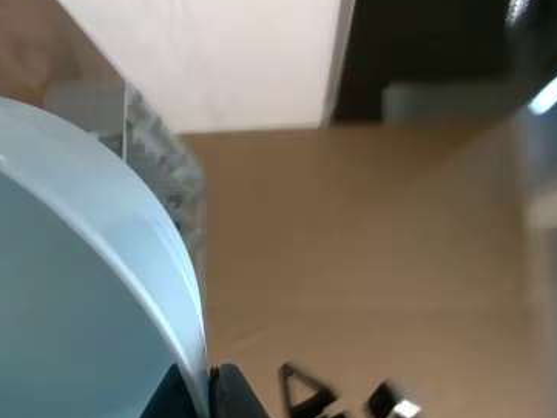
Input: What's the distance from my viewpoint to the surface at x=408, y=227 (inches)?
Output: Roughly 44in from the viewpoint.
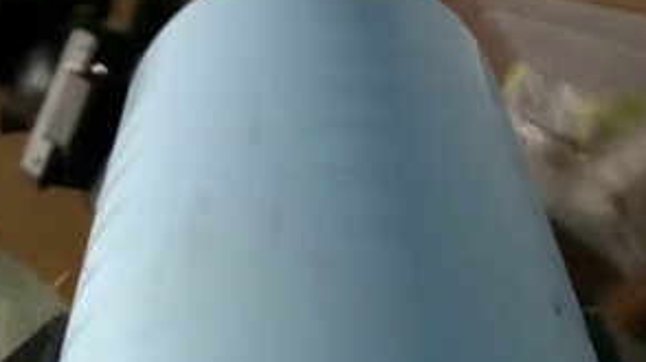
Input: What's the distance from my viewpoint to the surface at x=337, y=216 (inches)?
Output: Roughly 3in from the viewpoint.
